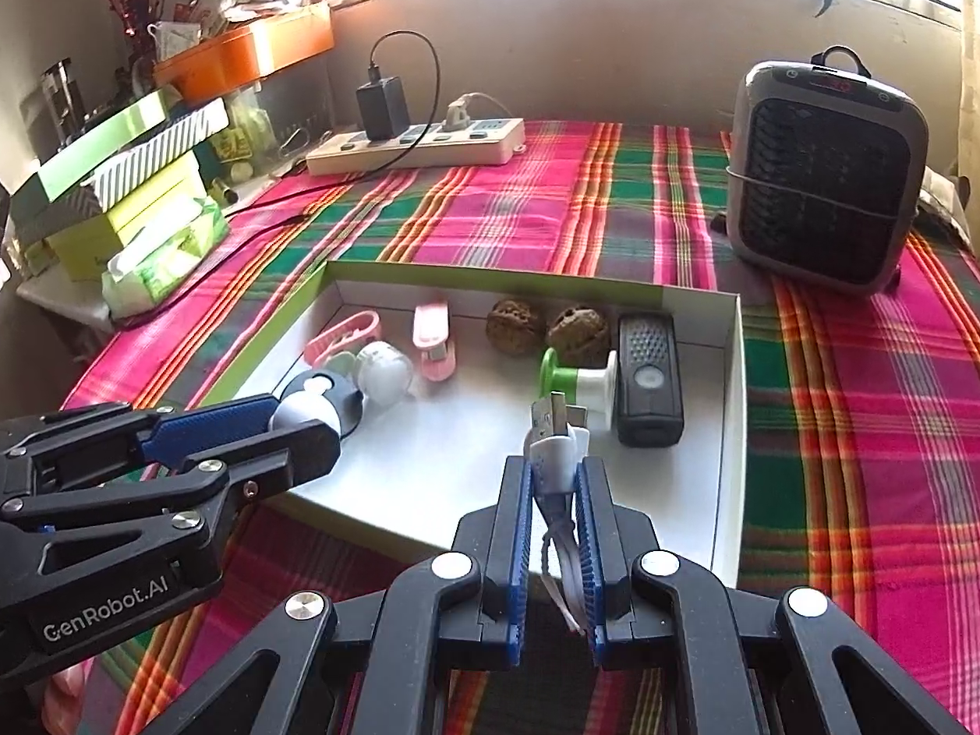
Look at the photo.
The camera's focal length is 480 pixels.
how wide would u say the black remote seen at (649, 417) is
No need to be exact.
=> 3 centimeters
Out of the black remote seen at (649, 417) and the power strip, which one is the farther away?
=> the power strip
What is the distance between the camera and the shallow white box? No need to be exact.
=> 20 centimeters
